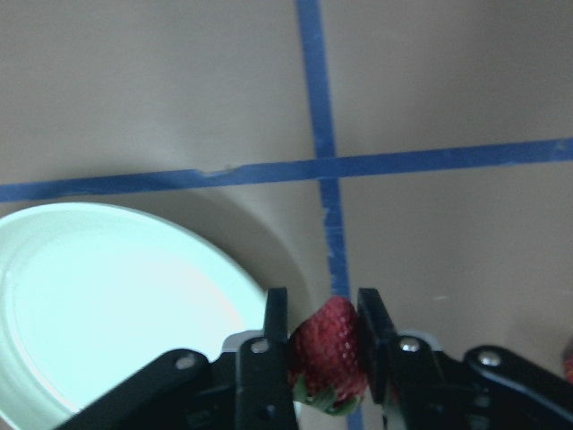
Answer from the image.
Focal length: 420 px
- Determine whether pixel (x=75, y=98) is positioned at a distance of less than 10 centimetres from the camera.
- Nope.
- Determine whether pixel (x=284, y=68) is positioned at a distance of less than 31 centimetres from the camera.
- Yep.
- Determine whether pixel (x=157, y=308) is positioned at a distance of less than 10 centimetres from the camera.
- Nope.
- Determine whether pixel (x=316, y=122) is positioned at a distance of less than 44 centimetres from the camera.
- Yep.
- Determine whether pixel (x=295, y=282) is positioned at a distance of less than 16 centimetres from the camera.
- Nope.
